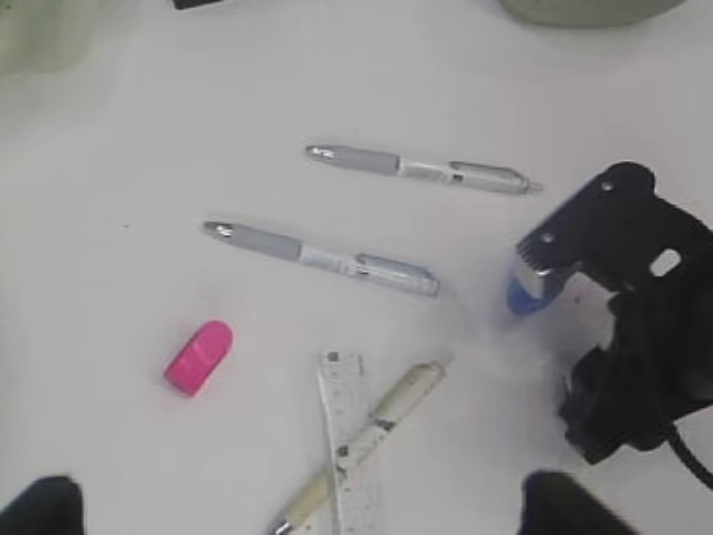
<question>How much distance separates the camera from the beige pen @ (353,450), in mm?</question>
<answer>Close to 500 millimetres.</answer>
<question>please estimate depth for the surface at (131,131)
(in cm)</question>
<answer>About 53.1 centimetres.</answer>
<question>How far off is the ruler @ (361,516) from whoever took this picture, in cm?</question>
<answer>That's 49.4 centimetres.</answer>
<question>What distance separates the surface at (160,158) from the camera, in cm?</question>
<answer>The camera is 53.1 centimetres from the surface at (160,158).</answer>
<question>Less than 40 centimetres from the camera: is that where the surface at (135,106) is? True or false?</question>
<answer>false</answer>
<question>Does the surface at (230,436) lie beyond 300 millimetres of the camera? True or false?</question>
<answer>true</answer>
